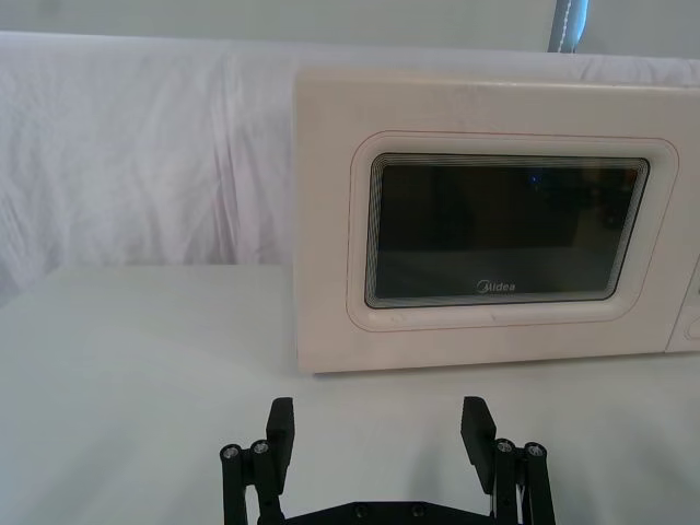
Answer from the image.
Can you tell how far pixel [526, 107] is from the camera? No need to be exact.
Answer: 12 in
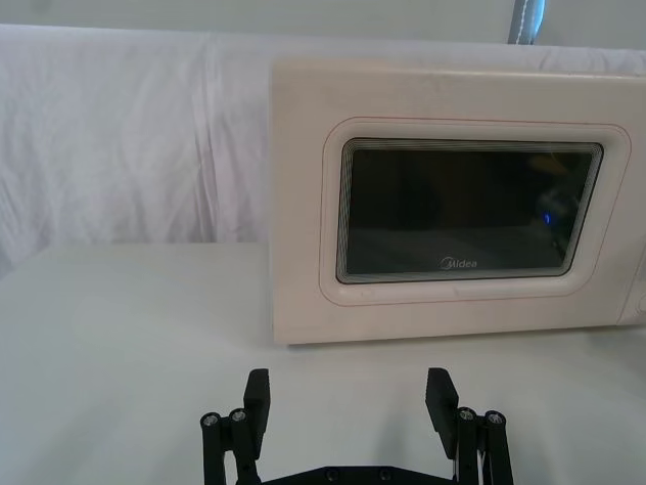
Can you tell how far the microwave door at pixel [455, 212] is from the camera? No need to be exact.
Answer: 14 in
